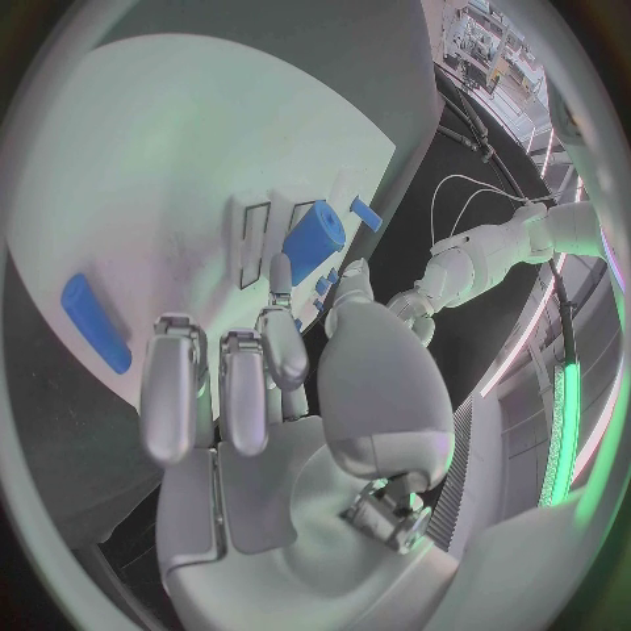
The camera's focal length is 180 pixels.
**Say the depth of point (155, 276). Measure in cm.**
7.3 centimetres or so.

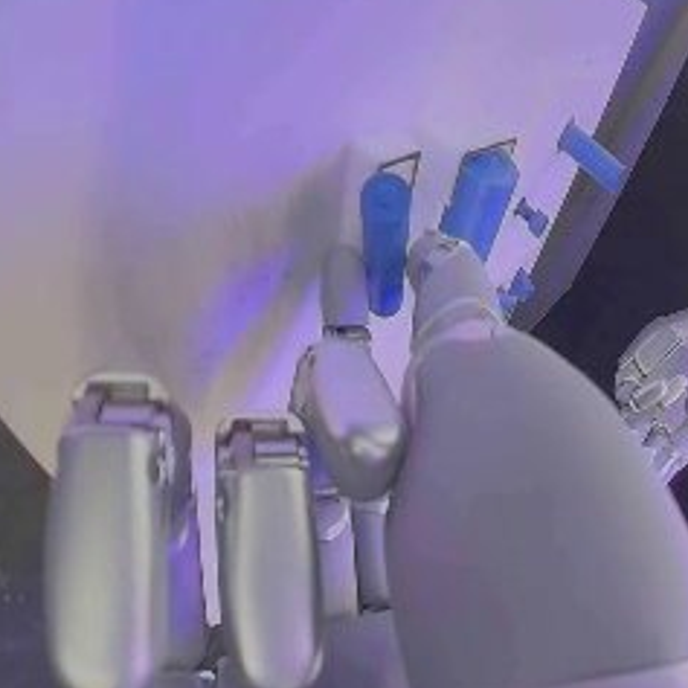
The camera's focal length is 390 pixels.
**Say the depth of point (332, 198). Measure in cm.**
12.3 centimetres or so.

